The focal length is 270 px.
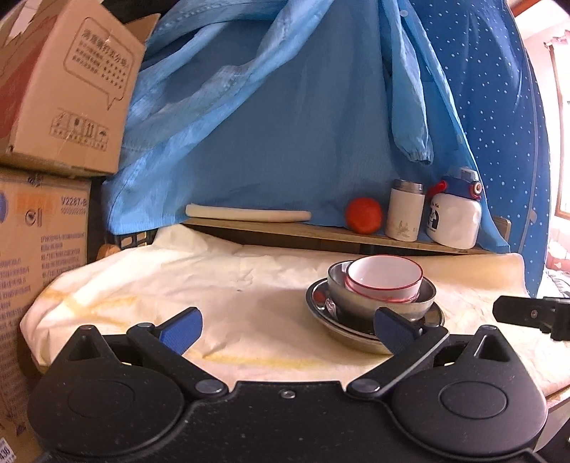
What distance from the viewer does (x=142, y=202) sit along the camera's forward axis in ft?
1.293

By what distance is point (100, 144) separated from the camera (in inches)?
9.24

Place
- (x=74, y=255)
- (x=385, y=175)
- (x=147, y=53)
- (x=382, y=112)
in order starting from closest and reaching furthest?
(x=74, y=255) < (x=147, y=53) < (x=382, y=112) < (x=385, y=175)

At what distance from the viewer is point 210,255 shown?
474 millimetres

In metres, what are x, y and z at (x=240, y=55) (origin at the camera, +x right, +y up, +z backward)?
(-0.078, 0.313, -0.349)

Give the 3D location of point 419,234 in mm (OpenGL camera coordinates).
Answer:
(262, 22, -489)

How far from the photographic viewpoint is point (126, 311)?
0.237 m

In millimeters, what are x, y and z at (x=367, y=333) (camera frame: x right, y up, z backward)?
(75, -83, -237)

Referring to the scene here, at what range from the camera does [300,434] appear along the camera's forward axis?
4.5 cm

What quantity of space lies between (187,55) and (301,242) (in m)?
0.382

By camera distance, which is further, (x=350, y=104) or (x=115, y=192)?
(x=350, y=104)

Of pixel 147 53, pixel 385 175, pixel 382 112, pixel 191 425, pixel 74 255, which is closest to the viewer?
pixel 191 425

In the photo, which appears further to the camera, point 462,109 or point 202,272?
point 462,109

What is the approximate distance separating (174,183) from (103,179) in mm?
142

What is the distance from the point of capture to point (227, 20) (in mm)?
295

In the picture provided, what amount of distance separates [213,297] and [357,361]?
18.8cm

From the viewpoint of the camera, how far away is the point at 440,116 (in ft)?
1.476

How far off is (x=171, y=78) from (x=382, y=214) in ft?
1.423

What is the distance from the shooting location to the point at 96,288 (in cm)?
24.3

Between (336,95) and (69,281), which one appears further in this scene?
(336,95)

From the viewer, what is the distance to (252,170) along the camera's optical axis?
19.69 inches

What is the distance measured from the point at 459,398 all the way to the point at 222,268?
403 mm

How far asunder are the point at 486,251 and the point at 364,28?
20.90 inches
